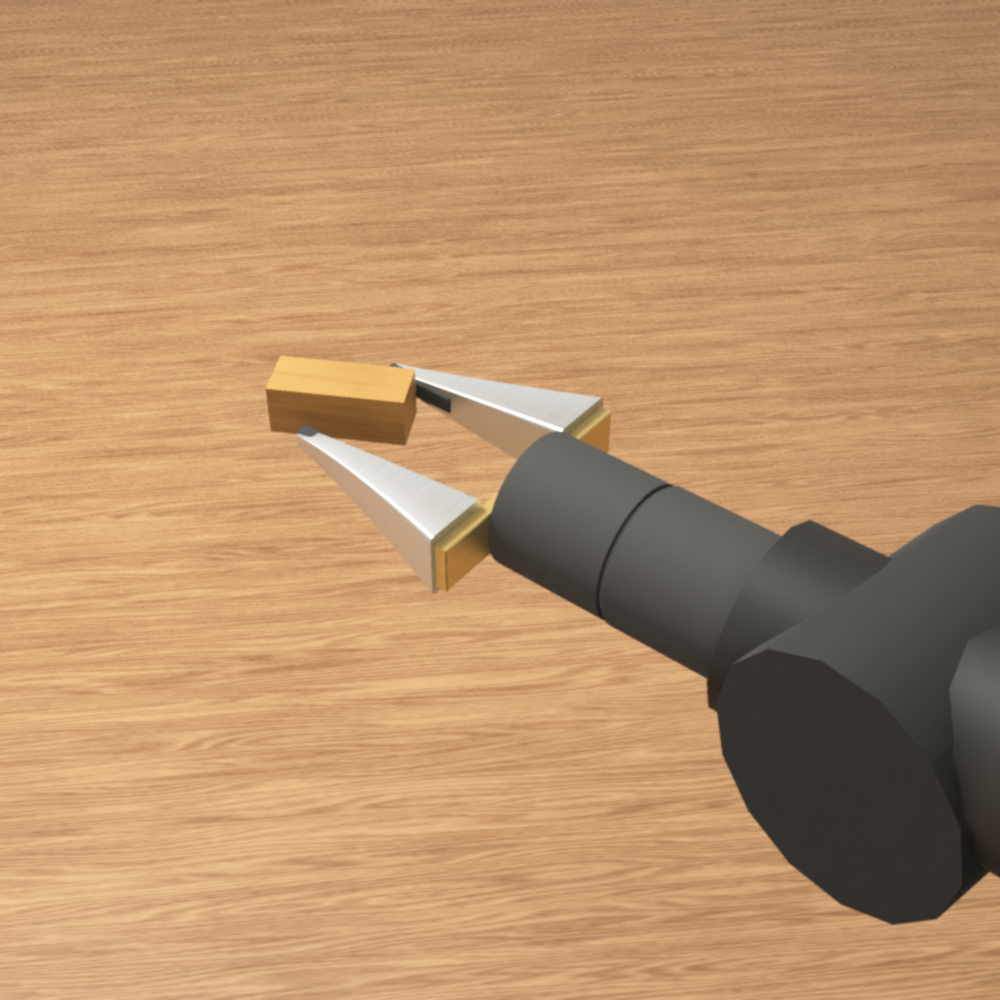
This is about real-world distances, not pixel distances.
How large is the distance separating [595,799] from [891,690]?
122.6 centimetres

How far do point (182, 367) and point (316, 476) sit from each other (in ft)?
1.21

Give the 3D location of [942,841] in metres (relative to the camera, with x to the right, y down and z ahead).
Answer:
(0.139, 0.107, 0.481)

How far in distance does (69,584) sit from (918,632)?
163.5 centimetres

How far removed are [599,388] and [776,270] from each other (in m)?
0.46

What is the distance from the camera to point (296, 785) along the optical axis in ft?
5.59

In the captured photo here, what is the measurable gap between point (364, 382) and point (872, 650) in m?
0.27

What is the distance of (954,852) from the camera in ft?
1.57

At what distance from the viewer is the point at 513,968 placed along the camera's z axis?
151.0cm

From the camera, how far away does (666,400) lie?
89.27 inches

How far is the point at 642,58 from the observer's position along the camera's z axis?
3.26 metres

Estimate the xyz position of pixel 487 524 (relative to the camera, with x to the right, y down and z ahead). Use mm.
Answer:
(-5, 10, 604)

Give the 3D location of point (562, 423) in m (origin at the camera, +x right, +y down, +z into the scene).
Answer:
(0.026, -0.032, 0.639)

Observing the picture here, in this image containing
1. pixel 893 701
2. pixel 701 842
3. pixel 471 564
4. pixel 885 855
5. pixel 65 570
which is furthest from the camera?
pixel 65 570

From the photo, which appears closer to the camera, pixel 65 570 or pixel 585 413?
pixel 585 413

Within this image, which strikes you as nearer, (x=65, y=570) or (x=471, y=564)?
(x=471, y=564)

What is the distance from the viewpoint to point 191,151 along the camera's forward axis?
2969 mm

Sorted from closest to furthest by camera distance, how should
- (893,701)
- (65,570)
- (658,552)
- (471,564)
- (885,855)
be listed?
1. (893,701)
2. (885,855)
3. (658,552)
4. (471,564)
5. (65,570)

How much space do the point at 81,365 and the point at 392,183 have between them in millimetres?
744

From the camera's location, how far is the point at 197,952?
153.4 cm

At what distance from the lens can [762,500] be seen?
2.08 meters

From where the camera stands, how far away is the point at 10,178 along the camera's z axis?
2.90 meters

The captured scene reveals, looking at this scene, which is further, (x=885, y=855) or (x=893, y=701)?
(x=885, y=855)
